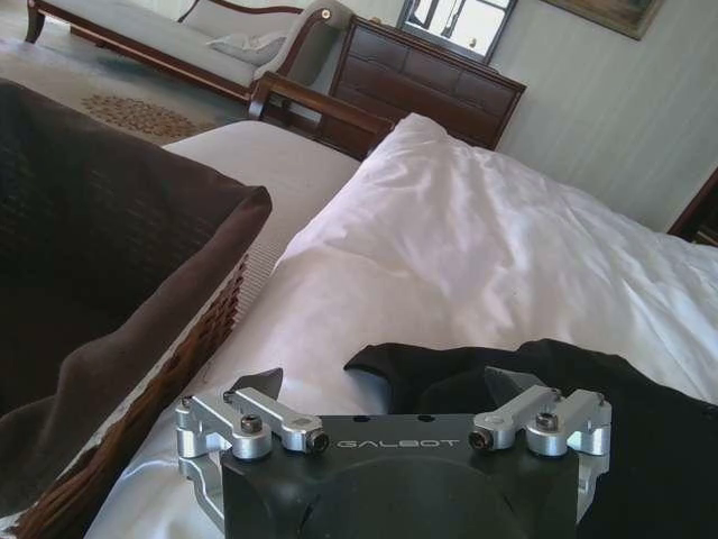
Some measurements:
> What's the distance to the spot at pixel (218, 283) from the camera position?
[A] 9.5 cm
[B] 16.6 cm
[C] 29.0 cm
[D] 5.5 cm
[C] 29.0 cm
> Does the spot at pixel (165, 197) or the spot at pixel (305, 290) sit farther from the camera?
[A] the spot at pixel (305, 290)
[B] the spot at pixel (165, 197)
[B] the spot at pixel (165, 197)
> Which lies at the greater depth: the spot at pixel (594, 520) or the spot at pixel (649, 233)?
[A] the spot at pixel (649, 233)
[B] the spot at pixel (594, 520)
[A] the spot at pixel (649, 233)
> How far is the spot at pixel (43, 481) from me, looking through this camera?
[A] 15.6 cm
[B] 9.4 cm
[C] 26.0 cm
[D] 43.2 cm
[A] 15.6 cm
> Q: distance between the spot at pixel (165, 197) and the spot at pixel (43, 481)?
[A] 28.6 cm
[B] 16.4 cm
[A] 28.6 cm
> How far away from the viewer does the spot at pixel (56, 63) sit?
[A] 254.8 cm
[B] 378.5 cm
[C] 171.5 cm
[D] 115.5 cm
[A] 254.8 cm
